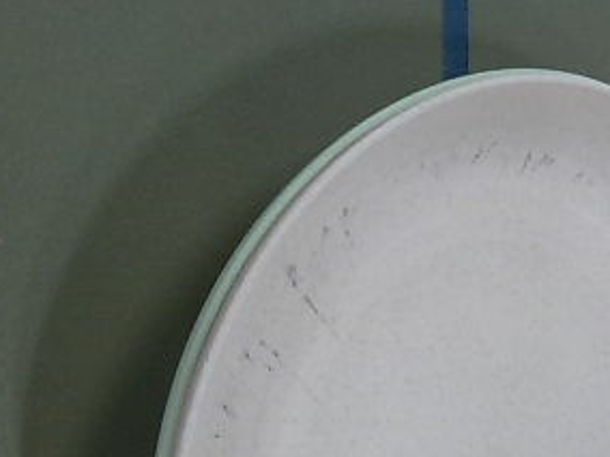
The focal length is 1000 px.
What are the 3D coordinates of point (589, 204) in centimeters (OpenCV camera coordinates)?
(8.8, -0.7, 30.2)

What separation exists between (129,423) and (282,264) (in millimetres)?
56

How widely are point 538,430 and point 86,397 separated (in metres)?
0.139

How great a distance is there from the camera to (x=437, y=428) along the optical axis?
29.0 cm

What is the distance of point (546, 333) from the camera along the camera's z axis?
0.306 metres

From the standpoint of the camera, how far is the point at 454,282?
28.8cm

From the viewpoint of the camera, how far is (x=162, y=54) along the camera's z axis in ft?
0.830

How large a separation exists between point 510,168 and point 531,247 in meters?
0.028

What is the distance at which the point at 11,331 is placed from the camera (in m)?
0.242

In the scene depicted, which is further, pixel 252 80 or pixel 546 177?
pixel 546 177

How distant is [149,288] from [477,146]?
9.7cm

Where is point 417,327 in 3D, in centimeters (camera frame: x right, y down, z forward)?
(3.2, 2.8, 28.4)

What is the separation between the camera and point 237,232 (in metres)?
0.266

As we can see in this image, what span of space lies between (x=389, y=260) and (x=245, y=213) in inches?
1.64

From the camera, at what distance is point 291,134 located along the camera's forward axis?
0.890ft

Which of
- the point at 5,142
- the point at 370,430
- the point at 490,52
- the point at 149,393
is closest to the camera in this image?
the point at 5,142

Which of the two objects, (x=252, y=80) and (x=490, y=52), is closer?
(x=252, y=80)

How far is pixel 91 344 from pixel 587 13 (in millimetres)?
187

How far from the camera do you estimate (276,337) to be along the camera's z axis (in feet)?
0.847

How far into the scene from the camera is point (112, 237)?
0.824 ft

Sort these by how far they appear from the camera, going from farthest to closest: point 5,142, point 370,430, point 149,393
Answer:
point 370,430 → point 149,393 → point 5,142

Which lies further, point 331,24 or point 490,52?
point 490,52

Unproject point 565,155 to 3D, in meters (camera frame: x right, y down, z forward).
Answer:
(0.077, -0.022, 0.290)
